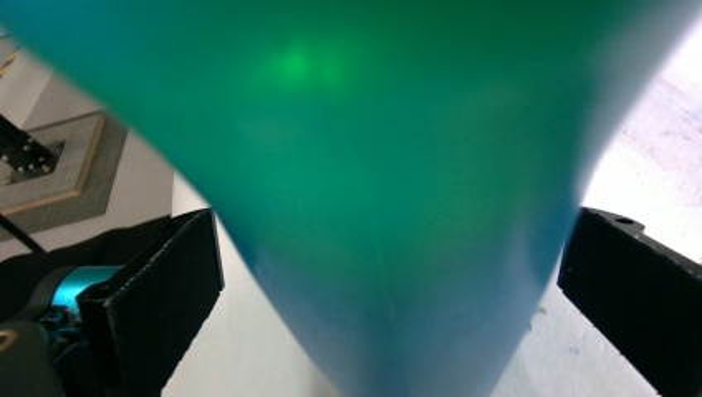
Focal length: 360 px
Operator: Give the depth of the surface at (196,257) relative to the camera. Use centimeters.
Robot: ~8.4cm
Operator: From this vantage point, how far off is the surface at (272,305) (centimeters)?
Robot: ~15.7cm
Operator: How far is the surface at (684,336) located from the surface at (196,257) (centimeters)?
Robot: ~9.9cm
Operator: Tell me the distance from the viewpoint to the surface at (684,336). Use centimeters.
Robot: ~6.4cm
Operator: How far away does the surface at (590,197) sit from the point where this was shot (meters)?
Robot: ~0.176m
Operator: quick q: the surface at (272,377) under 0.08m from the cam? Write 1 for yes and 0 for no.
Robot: 0
